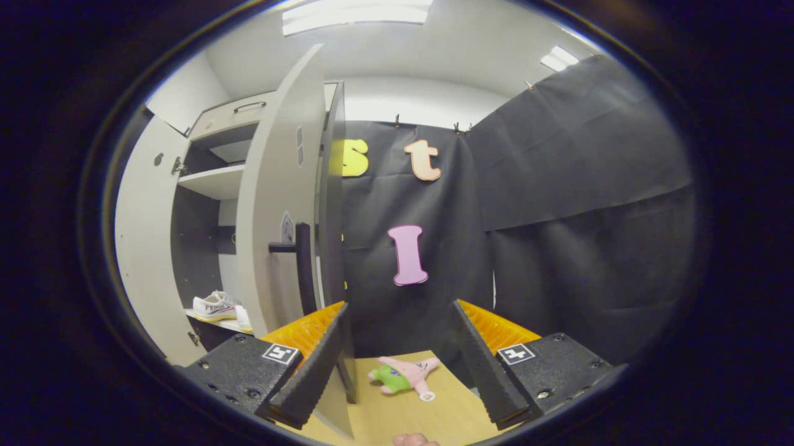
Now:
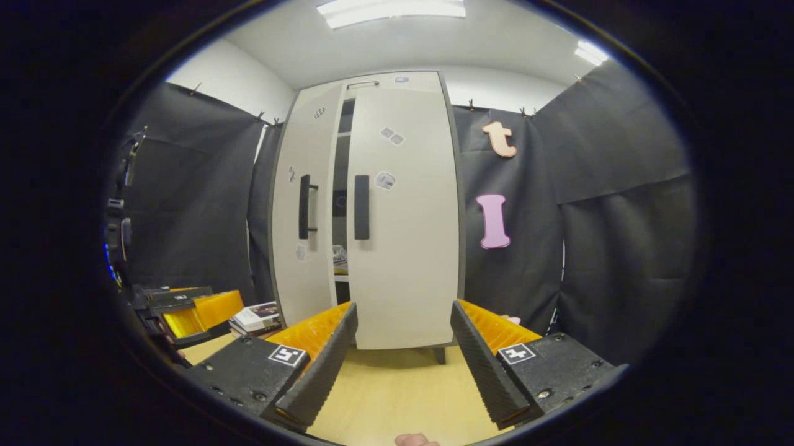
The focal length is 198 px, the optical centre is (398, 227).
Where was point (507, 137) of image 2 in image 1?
[432, 158]
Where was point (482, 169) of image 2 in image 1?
[399, 196]
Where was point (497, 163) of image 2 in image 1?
[416, 189]
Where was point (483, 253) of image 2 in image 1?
[396, 290]
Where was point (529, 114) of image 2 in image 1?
[463, 130]
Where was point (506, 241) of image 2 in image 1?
[423, 277]
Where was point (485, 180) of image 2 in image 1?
[401, 209]
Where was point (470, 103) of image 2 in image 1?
[396, 118]
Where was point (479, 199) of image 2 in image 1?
[391, 232]
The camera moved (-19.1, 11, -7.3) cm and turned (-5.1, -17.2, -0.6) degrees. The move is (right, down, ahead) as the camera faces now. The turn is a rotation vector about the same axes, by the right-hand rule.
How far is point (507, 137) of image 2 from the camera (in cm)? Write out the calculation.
Same point in image 1: (432, 158)
Lens distortion: too large to triangulate
Depth by eye ≈ 101.1 cm
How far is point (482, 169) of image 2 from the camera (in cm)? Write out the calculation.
Same point in image 1: (399, 196)
Lens distortion: too large to triangulate
Depth by eye ≈ 102.9 cm
